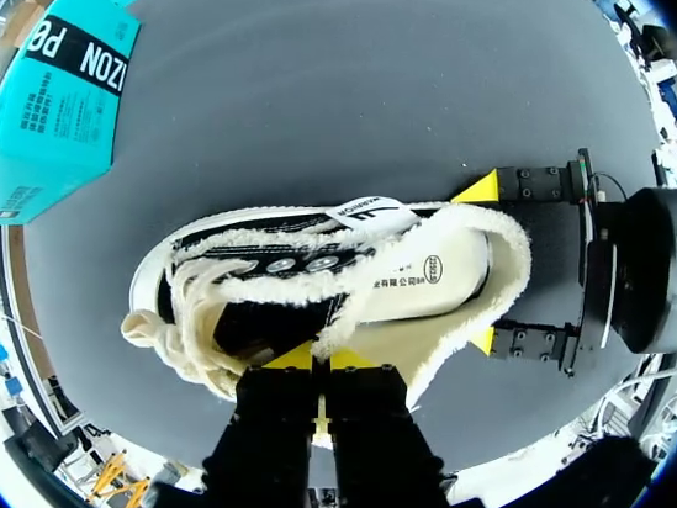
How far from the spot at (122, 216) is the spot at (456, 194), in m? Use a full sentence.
distance from the spot at (456, 194) to the spot at (122, 216) is roughly 0.284 m
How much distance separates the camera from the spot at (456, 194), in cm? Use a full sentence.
The z-distance from the camera to the spot at (456, 194) is 16.4 cm.
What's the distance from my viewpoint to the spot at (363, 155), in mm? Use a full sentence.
Seen from the camera, the spot at (363, 155) lies at a depth of 165 mm.
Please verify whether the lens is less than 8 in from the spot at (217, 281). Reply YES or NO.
YES
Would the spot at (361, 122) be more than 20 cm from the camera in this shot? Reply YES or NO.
NO
